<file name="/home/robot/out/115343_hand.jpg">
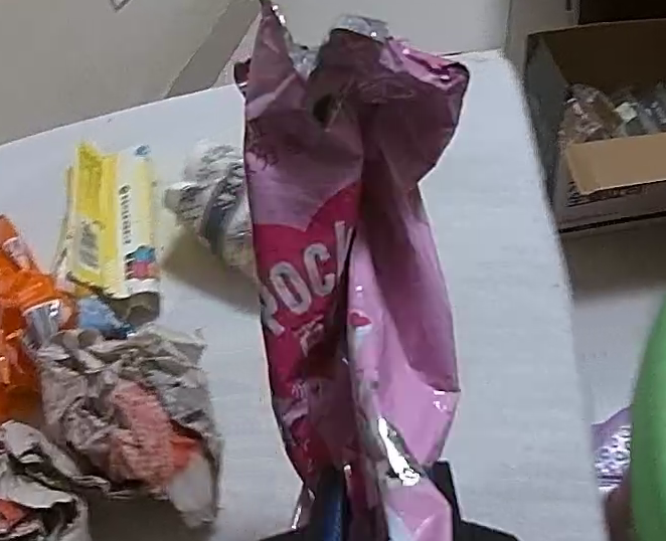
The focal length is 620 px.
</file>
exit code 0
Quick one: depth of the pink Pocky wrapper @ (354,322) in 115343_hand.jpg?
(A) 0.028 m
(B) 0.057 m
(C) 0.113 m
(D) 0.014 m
(C)
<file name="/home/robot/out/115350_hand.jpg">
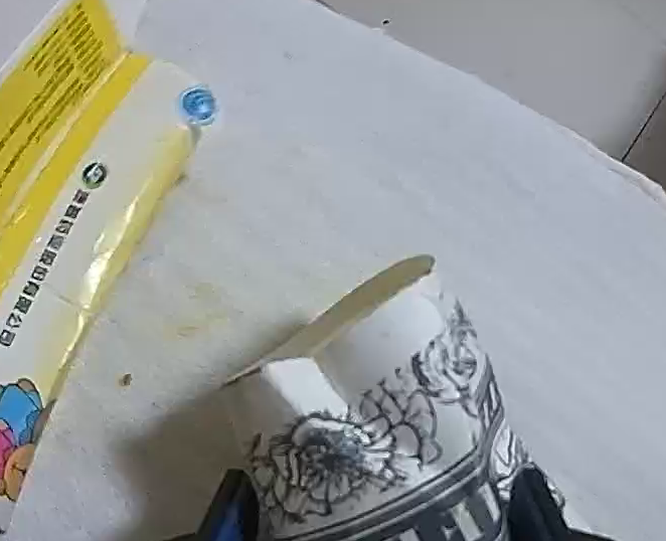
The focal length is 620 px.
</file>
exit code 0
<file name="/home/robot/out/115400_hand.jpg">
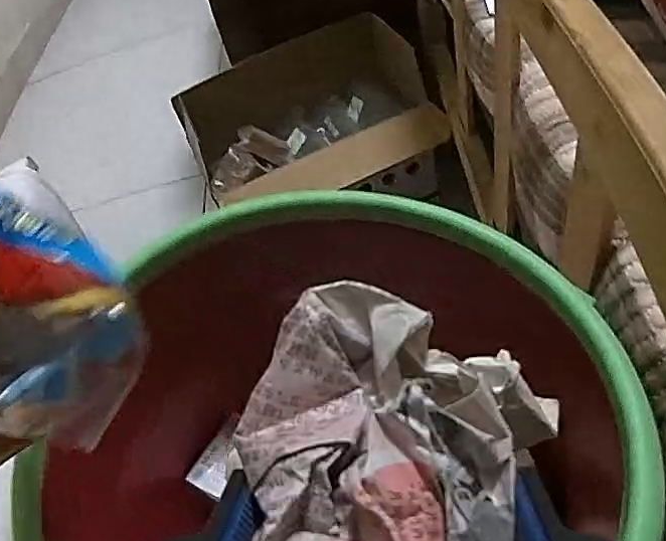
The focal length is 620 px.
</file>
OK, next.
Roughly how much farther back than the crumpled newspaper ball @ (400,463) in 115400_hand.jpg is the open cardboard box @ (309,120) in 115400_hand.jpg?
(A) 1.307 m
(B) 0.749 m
(B)
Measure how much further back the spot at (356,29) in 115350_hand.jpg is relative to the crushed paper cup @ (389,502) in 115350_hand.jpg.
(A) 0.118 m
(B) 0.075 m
(A)
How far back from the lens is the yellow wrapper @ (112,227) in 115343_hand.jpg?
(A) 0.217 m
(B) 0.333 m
(B)
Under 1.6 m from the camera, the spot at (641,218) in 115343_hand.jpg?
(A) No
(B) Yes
(B)
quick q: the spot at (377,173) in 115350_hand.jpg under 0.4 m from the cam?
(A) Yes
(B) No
(A)
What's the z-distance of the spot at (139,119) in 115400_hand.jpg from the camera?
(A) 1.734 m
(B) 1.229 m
(B)
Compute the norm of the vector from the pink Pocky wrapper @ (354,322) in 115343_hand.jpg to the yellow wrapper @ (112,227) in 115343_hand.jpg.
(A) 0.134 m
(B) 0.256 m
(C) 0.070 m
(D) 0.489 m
(B)
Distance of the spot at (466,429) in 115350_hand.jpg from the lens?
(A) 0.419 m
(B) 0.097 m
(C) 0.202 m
(B)
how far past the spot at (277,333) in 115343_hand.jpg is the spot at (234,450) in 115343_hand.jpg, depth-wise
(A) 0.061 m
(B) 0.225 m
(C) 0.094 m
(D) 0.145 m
(D)
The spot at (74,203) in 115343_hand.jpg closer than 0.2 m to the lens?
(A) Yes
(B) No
(B)
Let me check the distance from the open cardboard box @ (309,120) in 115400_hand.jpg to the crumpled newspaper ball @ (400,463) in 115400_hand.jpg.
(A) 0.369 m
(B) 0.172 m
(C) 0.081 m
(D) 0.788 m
(D)
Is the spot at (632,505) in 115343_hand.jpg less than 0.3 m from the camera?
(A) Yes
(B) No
(A)
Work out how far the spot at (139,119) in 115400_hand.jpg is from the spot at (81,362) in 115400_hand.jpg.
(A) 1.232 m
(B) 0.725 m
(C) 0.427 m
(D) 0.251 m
(A)
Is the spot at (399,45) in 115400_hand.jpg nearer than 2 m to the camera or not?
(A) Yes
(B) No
(A)
